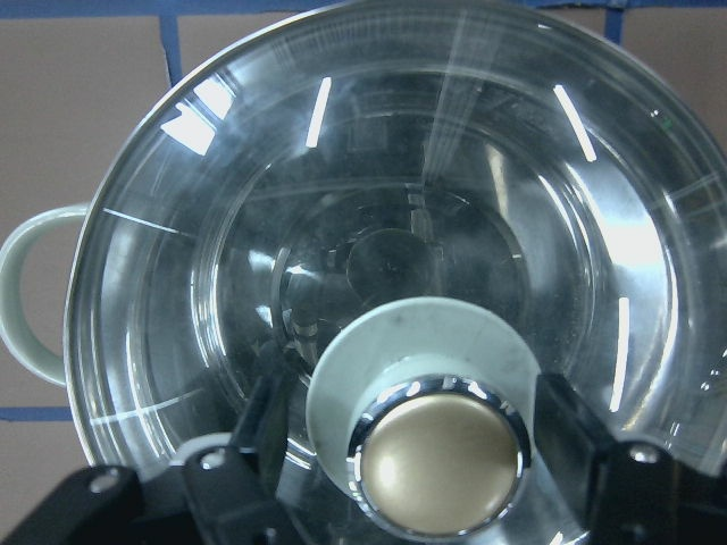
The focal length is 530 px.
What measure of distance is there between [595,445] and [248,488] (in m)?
0.071

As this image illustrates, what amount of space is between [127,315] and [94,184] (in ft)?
0.493

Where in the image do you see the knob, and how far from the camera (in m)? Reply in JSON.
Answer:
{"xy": [440, 459], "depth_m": 0.123}

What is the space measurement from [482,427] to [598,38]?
0.118 meters

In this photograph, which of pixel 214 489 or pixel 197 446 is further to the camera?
pixel 197 446

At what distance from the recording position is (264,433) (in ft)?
0.389

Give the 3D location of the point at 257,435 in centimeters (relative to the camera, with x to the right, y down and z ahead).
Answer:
(-2.5, 3.6, 11.7)

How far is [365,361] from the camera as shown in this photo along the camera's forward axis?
0.143m

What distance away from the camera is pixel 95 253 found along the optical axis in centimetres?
17.2

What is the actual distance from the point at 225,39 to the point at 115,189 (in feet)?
0.507

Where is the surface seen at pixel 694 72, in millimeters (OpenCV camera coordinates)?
(177, -109, 290)

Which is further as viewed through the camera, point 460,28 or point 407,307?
point 460,28

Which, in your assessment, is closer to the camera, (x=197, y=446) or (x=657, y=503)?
(x=657, y=503)

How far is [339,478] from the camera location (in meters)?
0.150

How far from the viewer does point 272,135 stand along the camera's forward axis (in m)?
0.184

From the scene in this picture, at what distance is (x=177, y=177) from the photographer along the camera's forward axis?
17.7 centimetres

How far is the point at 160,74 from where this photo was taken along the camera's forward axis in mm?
289

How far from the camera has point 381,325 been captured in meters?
0.143
